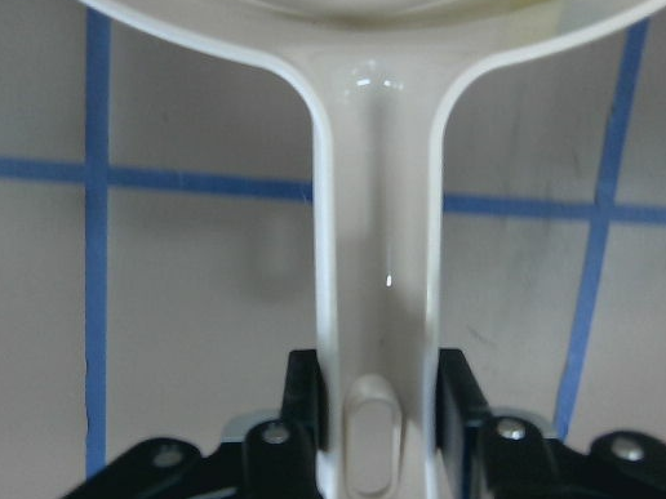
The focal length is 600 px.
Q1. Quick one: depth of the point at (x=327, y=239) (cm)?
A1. 14.8

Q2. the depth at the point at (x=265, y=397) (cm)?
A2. 30.1

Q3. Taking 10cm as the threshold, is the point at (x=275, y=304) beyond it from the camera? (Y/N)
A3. Y

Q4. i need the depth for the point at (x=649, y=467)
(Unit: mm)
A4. 100

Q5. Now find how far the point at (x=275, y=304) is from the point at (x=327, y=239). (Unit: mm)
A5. 147

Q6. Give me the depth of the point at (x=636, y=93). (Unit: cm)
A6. 28.0

